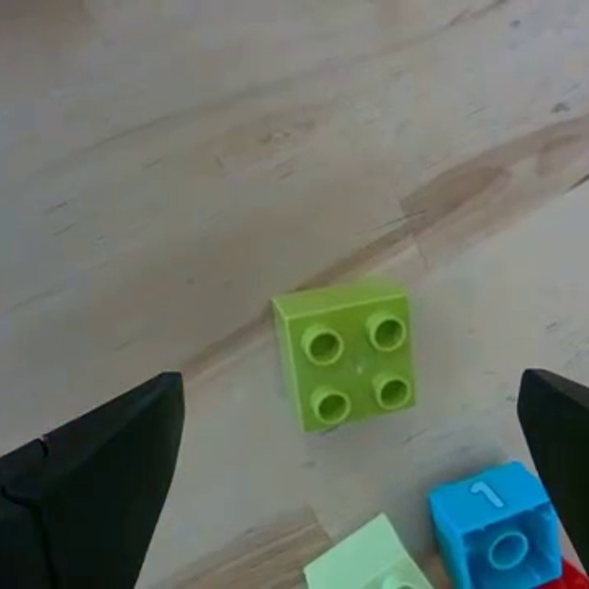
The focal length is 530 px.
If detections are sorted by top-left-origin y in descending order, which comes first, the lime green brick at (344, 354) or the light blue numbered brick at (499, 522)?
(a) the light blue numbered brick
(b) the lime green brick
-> a
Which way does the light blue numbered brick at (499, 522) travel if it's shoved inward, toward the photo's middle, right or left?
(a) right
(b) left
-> b
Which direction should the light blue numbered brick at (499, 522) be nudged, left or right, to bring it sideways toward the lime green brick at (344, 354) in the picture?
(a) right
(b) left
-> b
